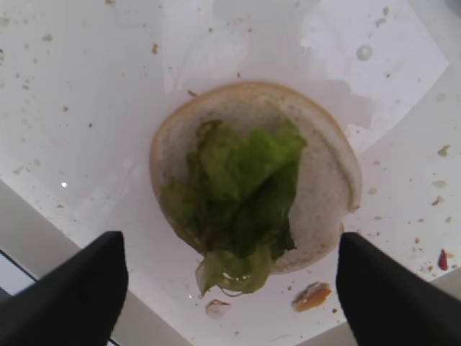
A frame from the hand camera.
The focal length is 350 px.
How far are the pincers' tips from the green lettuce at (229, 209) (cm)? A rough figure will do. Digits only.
2
